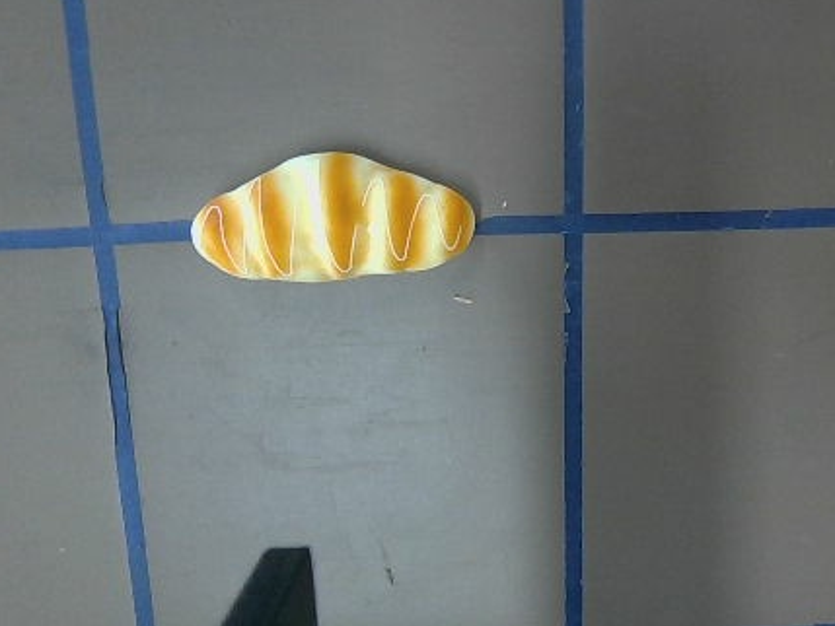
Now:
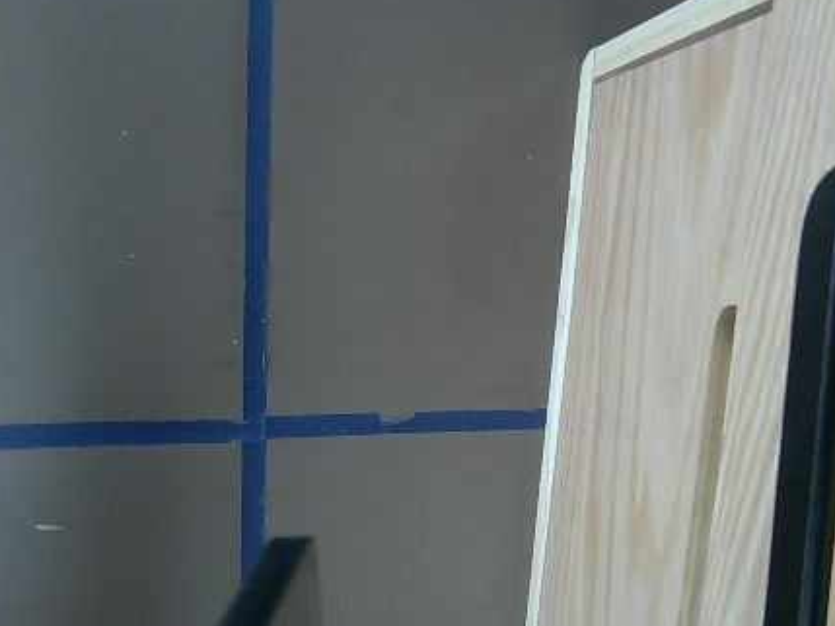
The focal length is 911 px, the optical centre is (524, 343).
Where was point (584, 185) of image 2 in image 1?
out of view
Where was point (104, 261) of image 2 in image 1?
out of view
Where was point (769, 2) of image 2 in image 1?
out of view
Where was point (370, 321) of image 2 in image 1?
out of view
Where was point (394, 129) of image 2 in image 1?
out of view
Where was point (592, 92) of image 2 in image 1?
out of view
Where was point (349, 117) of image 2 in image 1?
out of view
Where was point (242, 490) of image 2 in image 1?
out of view
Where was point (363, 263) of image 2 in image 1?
out of view
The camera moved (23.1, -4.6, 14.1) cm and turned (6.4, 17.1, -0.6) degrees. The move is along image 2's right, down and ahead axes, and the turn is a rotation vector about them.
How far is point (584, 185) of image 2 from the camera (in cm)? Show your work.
Same point in image 1: out of view, so can't triangulate
Estimated depth ≈ 40.8 cm
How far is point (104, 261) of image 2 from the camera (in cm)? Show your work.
Same point in image 1: out of view, so can't triangulate
Estimated depth ≈ 36.7 cm
